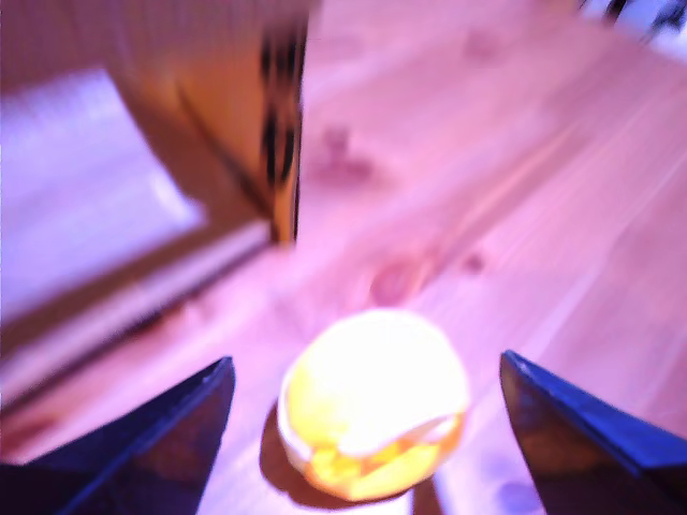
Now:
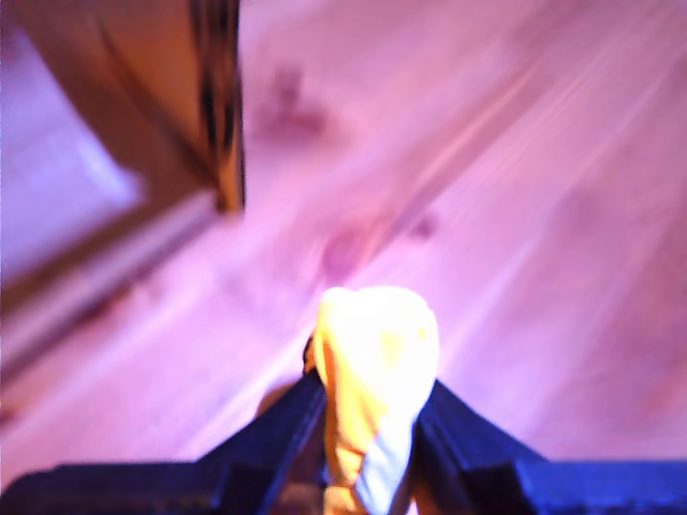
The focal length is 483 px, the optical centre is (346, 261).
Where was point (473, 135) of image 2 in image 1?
[518, 183]
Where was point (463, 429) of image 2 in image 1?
on the gripper
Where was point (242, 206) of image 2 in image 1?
[294, 237]
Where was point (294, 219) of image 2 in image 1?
[342, 251]
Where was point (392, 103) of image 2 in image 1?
[436, 154]
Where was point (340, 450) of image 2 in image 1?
moved
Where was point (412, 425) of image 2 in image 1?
moved
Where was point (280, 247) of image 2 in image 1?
[329, 275]
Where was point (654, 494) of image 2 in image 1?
on the gripper
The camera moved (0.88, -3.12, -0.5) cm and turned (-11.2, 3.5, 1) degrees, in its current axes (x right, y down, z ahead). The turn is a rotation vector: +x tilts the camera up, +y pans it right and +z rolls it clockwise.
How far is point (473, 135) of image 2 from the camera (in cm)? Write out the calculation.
In image 1: (518, 183)
Lens distortion: small
With the camera's turn undone = (518, 183) rotated by (11.2, -3.5, -1) degrees = (491, 81)
Shift in y = 81 - 135 = -54 px
Pixels from centre = 81 - 261 = -180 px
Depth = (focal length * move down - pixels from centre * move ahead) / shift = (483 * (-3.12) - (-180) * (-0.5)) / (-54) = (-1506.96 - 90) / (-54) = -1596.96 / (-54) = 29.6 cm
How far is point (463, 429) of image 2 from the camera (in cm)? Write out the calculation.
In image 1: it moves with the camera, so can't triangulate
Depth: about 8.6 cm
